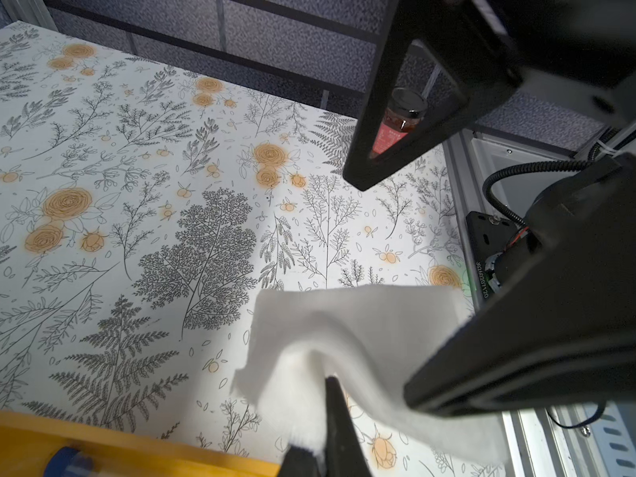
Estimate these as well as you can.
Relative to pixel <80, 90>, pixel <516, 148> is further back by 133 mm.
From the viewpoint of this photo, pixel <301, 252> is 288 mm away.
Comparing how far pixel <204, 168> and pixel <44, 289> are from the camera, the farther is pixel <204, 168>.
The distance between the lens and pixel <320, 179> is 354 mm.
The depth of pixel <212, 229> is 283 mm.
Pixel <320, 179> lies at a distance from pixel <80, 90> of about 343 mm.
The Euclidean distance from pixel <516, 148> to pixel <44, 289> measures 683 mm.
